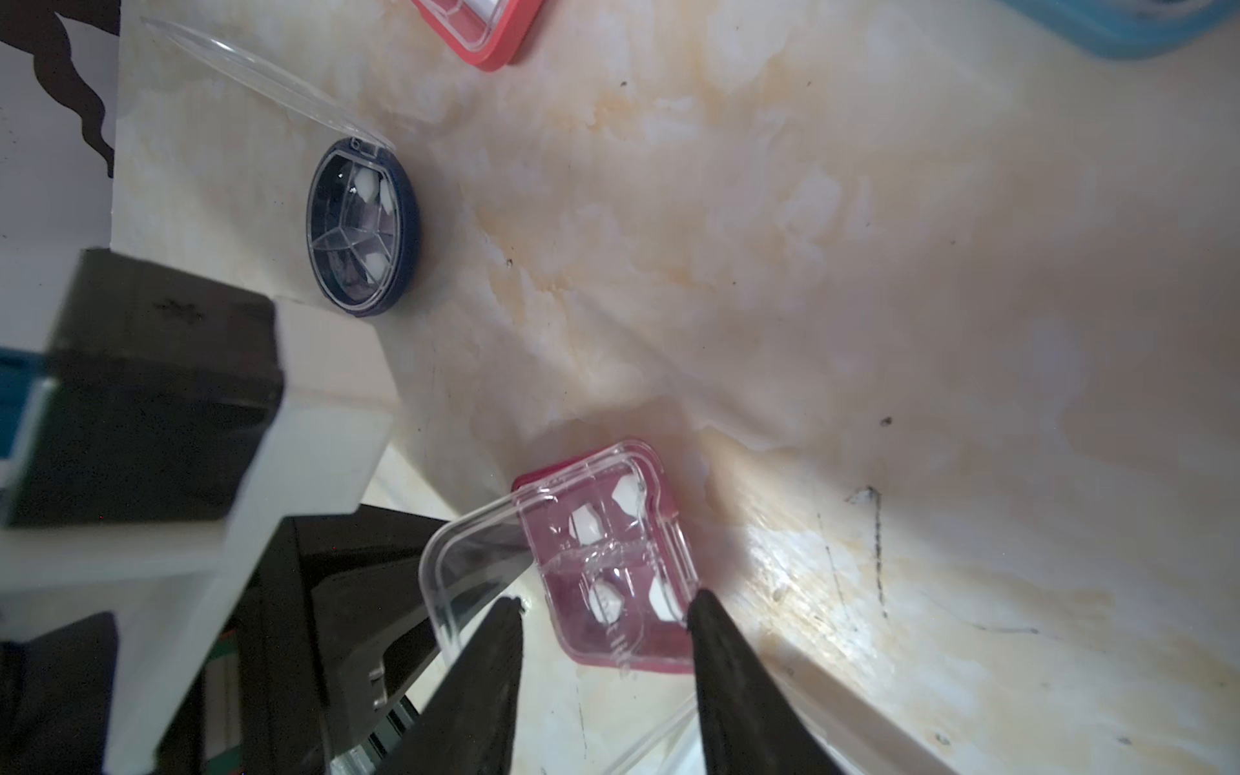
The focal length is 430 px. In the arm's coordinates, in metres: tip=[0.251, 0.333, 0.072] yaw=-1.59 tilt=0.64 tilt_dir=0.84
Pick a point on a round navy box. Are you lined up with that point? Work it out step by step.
Round navy box: at (363, 228)
Going straight down, the gripper lands at: (697, 527)
Error right in the image ≈ -0.156 m
Error up in the image ≈ 0.107 m
Image right, in the arm's axes = (cos(yaw), sin(yaw)) = (cos(-1.59), sin(-1.59)) = (-0.019, -1.000)
Image up, in the arm's axes = (-sin(yaw), cos(yaw)) = (1.000, -0.019)
Move = error right · image right + error up · image up = -0.156 · (-0.019, -1.000) + 0.107 · (1.000, -0.019) = (0.110, 0.154) m
Goal = tip + move = (0.251, 0.333) + (0.110, 0.154) = (0.361, 0.487) m
Distance to move = √(0.110² + 0.154²) = 0.189 m
Lined up (within 0.02 m)? 0.189 ≥ 0.02, so no
